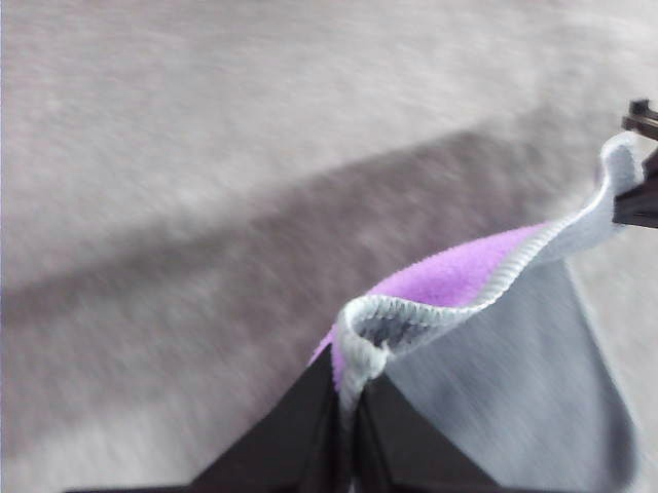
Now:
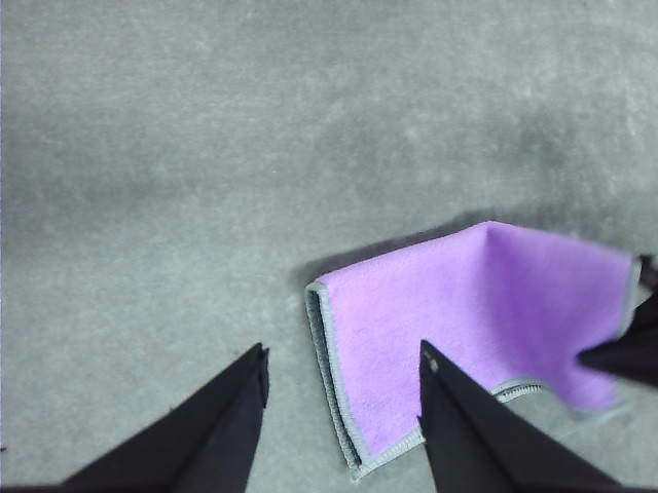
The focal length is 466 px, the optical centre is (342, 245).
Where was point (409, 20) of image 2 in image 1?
[335, 57]
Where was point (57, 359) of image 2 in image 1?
out of view
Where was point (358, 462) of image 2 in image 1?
out of view
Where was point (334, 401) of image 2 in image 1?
out of view
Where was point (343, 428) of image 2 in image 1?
out of view
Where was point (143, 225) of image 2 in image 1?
out of view
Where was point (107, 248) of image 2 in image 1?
out of view
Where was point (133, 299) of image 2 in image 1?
out of view
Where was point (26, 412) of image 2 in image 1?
out of view
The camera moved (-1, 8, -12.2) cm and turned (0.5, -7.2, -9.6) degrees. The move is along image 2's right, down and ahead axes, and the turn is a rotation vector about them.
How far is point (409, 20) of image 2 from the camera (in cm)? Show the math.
In image 1: (335, 57)
Lens distortion: small
With the camera's turn undone = (335, 57) rotated by (-0.5, 7.2, 9.6) degrees = (425, 66)
Disparity in y = 66 - 20 = 46 px
Pixels from centre = 66 - 245 = -179 px
Depth = (focal length * move down - pixels from centre * move ahead) / disparity = (466 * 8 - (-179) * (-12.2)) / 46 = (3728 - 2183.8) / 46 = 1544.2 / 46 = 33.6 cm
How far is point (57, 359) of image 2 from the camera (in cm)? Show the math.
In image 1: out of view, so can't triangulate
Estimated depth ≈ 22.6 cm
